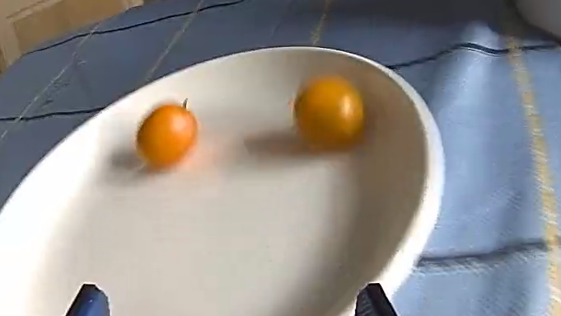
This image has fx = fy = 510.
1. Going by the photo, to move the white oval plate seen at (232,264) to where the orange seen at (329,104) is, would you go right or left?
Right
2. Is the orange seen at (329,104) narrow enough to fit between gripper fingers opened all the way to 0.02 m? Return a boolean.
False
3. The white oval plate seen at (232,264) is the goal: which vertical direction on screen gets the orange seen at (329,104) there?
Down
